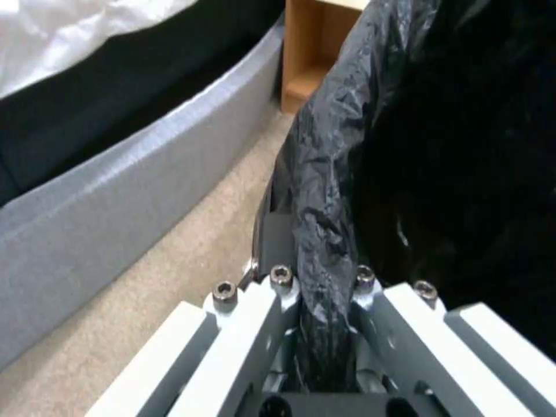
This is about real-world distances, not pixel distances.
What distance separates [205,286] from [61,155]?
28.9cm

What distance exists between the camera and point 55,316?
1.561 feet

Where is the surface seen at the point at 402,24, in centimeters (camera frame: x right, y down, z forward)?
(6.4, -7.0, 14.4)

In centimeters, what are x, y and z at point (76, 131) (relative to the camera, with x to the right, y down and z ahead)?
(-31.3, -8.8, 43.4)

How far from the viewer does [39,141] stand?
15.64 inches

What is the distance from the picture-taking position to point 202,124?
1.943 ft

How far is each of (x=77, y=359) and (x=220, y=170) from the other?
1.323ft

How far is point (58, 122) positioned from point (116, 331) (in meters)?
0.27

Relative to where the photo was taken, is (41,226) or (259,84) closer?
(41,226)

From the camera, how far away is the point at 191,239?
0.62 m

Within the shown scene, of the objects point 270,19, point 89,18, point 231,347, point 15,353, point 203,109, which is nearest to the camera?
point 231,347

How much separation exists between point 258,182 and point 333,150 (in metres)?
0.63

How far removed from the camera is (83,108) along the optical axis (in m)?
0.43

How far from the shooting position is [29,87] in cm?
36.5

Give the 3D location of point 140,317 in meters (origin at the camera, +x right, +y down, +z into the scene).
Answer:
(-0.250, 0.150, 0.510)

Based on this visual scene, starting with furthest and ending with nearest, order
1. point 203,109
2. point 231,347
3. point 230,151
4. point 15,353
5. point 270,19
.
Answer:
point 270,19 > point 230,151 > point 203,109 > point 15,353 > point 231,347

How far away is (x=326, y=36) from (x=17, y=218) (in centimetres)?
97.6

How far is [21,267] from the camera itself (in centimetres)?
40.7

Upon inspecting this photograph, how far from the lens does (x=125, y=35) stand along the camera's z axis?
45.0 cm

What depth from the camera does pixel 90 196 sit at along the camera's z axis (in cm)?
44.8

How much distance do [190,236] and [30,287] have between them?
0.28 m

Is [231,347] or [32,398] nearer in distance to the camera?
[231,347]
